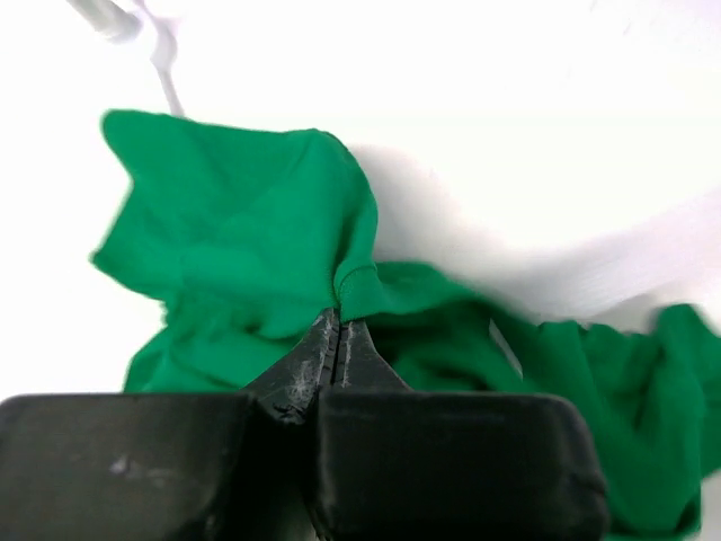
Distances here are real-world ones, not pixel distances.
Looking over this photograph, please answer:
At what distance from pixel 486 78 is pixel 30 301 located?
39.5cm

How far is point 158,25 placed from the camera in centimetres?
34.0

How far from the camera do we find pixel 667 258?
30.5 cm

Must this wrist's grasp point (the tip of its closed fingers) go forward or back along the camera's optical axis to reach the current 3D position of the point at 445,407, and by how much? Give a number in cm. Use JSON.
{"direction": "back", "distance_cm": 11.6}

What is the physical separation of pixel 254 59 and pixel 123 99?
112 mm

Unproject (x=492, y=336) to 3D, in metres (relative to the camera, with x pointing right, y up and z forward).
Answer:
(0.083, -0.039, 0.276)

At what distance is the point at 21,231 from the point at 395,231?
0.302 m

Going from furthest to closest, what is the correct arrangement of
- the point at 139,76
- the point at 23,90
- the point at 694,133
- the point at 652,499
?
the point at 23,90, the point at 139,76, the point at 694,133, the point at 652,499

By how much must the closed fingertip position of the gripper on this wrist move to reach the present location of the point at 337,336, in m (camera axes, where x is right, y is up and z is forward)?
(0.000, 0.000, -0.031)

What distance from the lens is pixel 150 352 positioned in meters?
0.269

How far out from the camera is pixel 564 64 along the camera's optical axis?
32.4 cm

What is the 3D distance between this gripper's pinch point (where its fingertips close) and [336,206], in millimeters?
100

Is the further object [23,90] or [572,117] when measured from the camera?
[23,90]

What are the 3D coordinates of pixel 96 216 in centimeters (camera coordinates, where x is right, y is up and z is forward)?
(-21.0, 4.6, 35.0)

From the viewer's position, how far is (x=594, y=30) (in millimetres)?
325

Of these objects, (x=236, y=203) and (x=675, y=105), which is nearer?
(x=236, y=203)

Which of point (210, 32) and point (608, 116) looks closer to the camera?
point (608, 116)

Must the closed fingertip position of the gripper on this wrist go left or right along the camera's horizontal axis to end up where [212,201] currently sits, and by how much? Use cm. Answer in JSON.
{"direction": "left", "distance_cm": 8.3}

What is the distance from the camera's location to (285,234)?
23.7 cm

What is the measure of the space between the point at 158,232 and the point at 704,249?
0.366m

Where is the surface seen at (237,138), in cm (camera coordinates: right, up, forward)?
(-7.8, 8.6, 28.0)

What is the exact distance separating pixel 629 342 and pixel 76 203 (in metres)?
0.420

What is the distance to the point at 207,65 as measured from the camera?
35.2 centimetres

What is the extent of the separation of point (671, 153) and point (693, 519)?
0.234 m

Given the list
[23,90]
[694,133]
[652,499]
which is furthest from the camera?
[23,90]

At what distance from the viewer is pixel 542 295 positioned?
31.1 centimetres

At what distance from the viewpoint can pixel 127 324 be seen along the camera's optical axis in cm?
33.9
